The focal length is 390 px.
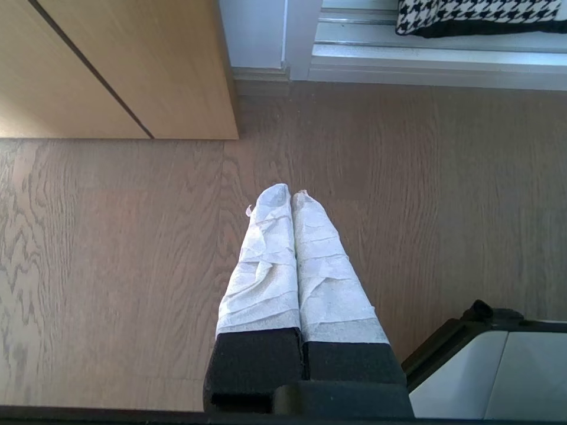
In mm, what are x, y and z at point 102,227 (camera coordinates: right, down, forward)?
(-334, 28, 679)

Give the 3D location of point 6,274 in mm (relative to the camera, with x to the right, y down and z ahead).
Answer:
(-508, 113, 655)

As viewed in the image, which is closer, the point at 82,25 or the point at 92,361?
the point at 82,25

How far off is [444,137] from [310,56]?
29.4 cm

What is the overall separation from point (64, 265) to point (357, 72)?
644 millimetres

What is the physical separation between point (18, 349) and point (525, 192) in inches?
37.95

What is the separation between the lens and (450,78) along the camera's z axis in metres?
0.74

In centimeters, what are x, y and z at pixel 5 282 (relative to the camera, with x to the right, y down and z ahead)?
(-50.8, 12.8, 65.3)

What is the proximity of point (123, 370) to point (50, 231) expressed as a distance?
28.8cm

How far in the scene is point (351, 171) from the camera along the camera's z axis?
0.72 m

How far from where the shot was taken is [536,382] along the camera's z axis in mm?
433

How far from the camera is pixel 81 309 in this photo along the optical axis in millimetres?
658

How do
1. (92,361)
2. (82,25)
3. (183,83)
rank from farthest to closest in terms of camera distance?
(92,361), (183,83), (82,25)

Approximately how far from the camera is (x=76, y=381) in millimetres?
642

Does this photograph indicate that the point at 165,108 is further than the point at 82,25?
Yes

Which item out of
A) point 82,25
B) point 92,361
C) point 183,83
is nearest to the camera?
point 82,25

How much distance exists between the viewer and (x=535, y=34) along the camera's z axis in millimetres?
660

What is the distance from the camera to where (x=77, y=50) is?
402 millimetres

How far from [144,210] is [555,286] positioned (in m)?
0.75

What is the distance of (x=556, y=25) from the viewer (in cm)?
62.2

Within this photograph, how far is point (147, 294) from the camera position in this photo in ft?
2.20

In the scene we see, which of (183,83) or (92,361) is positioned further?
(92,361)

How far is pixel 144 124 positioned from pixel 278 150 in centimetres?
24.3
